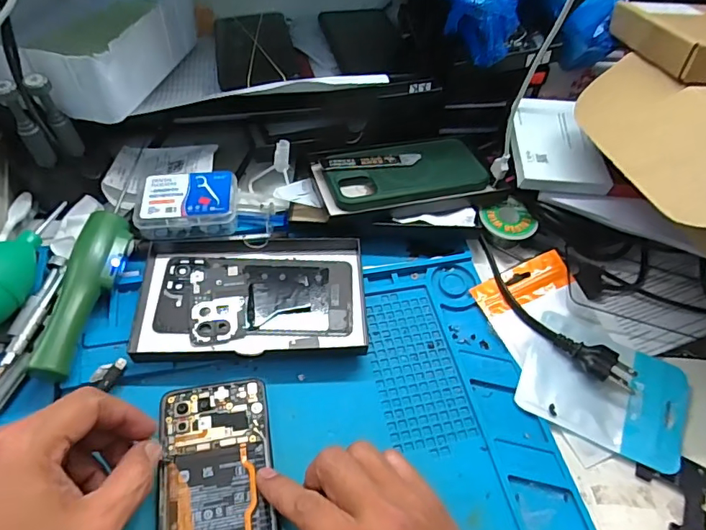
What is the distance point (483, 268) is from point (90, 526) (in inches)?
13.75

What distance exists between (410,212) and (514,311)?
0.125m

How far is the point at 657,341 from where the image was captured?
41.3 centimetres

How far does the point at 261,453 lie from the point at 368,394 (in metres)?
0.089

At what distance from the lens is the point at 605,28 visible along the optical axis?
0.445 metres

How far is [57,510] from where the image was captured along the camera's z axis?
0.755 feet

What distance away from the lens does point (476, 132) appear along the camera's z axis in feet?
1.656

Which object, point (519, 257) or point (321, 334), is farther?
point (519, 257)

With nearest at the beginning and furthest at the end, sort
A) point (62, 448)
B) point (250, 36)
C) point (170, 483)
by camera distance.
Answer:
point (62, 448) < point (170, 483) < point (250, 36)

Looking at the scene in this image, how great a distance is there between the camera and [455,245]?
44.5cm

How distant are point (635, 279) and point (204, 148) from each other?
426 millimetres

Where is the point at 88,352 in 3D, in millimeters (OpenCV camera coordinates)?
(-201, 66, 365)

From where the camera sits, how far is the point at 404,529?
0.260 metres

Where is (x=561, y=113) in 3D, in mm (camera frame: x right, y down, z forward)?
(201, -146, 472)

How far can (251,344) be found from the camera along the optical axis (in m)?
0.363

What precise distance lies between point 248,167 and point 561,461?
0.384m

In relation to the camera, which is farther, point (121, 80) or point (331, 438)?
point (121, 80)

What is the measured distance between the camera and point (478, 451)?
0.350m

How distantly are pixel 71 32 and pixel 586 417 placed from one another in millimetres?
557

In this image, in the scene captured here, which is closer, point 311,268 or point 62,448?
point 62,448

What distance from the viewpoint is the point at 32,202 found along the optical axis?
16.93 inches

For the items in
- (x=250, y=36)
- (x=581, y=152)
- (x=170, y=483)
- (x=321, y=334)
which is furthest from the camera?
(x=250, y=36)

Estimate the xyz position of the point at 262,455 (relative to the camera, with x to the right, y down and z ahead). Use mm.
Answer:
(-62, 130, 331)
